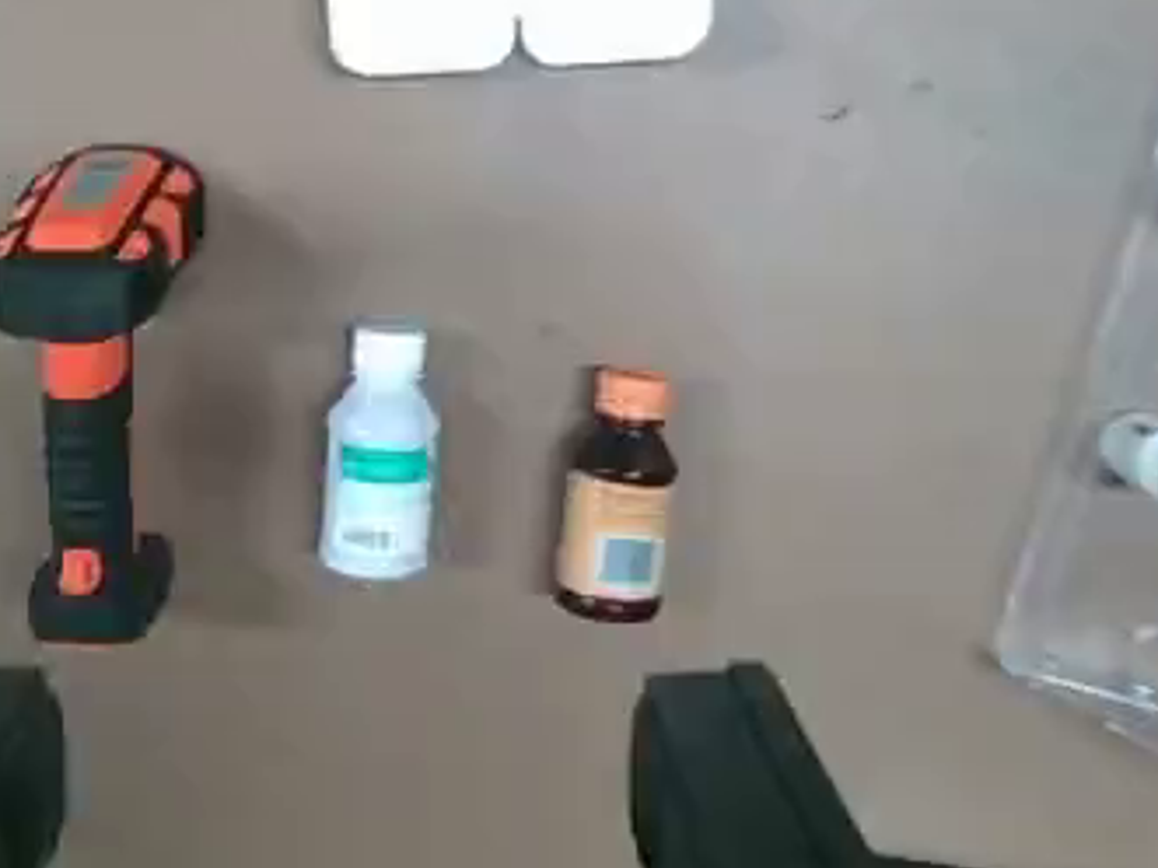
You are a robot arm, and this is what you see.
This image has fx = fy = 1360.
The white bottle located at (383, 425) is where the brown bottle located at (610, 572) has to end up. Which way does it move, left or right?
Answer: Left.
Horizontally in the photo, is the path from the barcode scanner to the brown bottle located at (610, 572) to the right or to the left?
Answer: Right.
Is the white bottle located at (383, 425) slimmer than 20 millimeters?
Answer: Nope.
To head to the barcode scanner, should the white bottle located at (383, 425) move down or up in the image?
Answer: Up.
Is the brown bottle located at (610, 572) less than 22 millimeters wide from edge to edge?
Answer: Nope.
